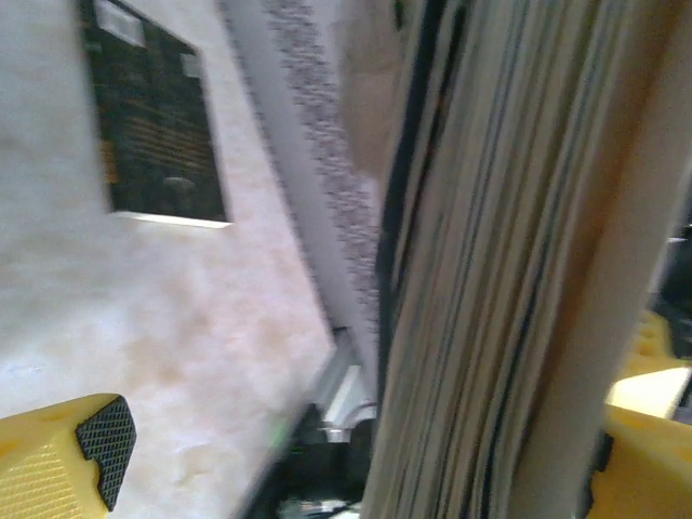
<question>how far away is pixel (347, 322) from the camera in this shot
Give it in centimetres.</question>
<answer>About 78.6cm.</answer>
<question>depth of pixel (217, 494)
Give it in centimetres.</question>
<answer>About 38.5cm.</answer>
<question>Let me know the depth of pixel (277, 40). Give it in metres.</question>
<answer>About 0.674m.</answer>
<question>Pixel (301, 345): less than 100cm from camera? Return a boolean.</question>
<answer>True</answer>
